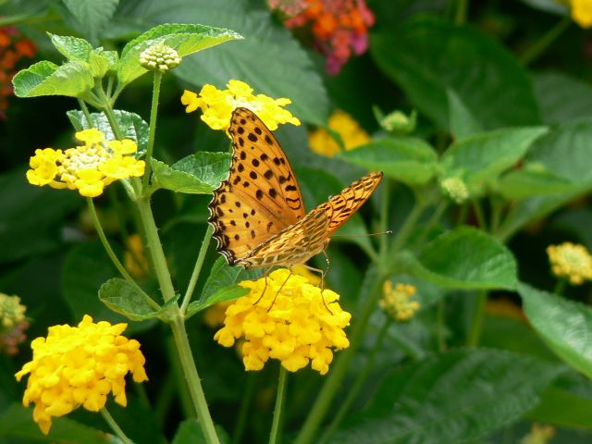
So how far away from us is the green stem at (x=152, y=126) in this picture (millimetres)? A rough figure will do. Say it as you would aloud. Answer: Three hundred twenty millimetres
If I drew a straight line from the butterfly at (x=273, y=203) to the green stem at (x=152, y=126), how long would it be (millimetres)? A rough figure will do. Say it as you would aloud. Answer: Forty millimetres
Need to know how long the green stem at (x=152, y=126) is before moving on. Measure in millimetres. A rough figure will do. Say it as you would aloud. Answer: Twenty-eight millimetres
